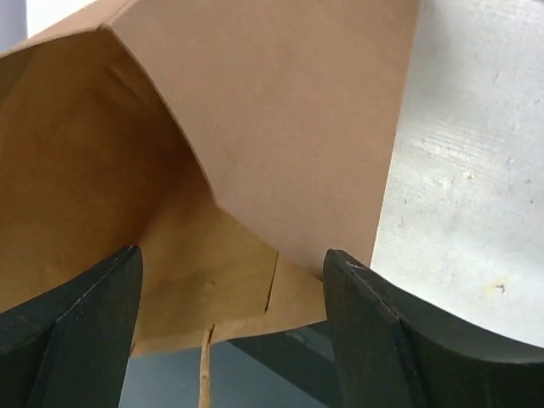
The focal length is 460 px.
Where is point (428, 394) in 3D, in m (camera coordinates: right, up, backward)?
(0.023, -0.029, -0.071)

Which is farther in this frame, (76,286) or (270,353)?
(270,353)

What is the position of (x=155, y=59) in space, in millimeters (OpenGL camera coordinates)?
(-32, 40, -123)

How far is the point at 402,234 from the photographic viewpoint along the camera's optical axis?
45.9 centimetres

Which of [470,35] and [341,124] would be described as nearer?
[341,124]

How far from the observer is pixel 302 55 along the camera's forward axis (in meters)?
0.185

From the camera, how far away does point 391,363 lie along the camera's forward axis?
87 millimetres

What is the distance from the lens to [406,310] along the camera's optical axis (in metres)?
0.093

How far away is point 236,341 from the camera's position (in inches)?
24.69

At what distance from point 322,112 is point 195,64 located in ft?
0.215

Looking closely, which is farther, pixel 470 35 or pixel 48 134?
pixel 470 35

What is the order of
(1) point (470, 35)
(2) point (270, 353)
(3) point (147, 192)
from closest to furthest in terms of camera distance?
(3) point (147, 192) < (1) point (470, 35) < (2) point (270, 353)

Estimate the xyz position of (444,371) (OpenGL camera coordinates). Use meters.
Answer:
(0.024, -0.023, -0.065)

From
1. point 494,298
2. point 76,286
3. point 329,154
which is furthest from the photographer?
point 494,298

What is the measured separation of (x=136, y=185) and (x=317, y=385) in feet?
1.284

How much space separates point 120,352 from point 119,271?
0.073 feet

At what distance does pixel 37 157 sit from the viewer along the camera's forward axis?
25.0 cm

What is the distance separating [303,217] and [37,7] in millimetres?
633

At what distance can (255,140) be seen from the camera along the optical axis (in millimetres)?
151

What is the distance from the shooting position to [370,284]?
0.109 m

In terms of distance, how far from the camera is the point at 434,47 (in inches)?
15.35

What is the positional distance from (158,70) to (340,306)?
8.2 centimetres

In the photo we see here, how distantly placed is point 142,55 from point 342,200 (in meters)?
0.094
